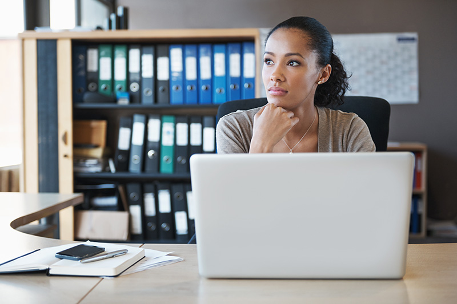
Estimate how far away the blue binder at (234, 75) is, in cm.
256.8
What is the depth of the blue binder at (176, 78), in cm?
262.5
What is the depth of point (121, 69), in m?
2.660
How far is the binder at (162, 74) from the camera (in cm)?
263.9
